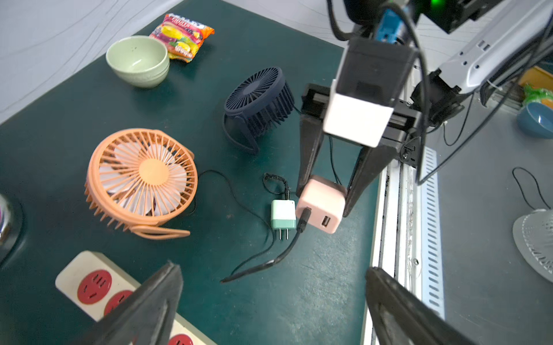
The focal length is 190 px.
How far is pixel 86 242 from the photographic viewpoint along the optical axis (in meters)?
0.291

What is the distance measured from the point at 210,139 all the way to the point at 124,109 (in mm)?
187

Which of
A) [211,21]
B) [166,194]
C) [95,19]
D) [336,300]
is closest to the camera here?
[166,194]

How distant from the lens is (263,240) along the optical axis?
1.080ft

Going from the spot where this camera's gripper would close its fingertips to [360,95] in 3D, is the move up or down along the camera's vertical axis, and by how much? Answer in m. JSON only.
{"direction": "up", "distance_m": 0.091}

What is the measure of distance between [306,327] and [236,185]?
23.6cm

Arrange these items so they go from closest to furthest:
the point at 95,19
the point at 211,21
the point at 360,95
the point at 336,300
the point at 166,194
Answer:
1. the point at 360,95
2. the point at 166,194
3. the point at 336,300
4. the point at 95,19
5. the point at 211,21

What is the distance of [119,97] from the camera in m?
0.412

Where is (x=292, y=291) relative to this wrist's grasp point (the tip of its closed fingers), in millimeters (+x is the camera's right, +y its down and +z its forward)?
(29, 131, 206)

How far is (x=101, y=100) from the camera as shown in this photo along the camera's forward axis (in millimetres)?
402

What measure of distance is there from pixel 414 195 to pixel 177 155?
467 millimetres

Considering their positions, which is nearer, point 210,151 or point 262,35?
point 210,151

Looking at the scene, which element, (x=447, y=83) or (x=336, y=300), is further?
(x=447, y=83)

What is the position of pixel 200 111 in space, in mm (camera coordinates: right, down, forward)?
(-162, -115, 429)

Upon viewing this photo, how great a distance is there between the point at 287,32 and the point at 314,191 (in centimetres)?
60.9

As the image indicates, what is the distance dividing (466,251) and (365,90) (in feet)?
1.473

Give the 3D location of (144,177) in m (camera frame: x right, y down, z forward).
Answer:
(-0.169, 0.012, 0.253)

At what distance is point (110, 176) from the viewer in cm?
23.5

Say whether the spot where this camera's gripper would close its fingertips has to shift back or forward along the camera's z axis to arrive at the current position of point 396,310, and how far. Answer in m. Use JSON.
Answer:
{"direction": "back", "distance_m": 0.023}

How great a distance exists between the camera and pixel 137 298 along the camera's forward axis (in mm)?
72

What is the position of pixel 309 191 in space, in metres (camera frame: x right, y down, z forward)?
(0.035, 0.022, 0.188)

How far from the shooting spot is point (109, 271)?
0.258m

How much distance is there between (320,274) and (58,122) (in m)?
0.546

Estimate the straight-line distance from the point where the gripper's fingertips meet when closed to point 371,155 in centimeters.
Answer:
12.6

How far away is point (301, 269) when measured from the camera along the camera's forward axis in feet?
1.043

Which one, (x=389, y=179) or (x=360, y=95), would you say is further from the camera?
(x=389, y=179)

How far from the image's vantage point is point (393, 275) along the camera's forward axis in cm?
33.6
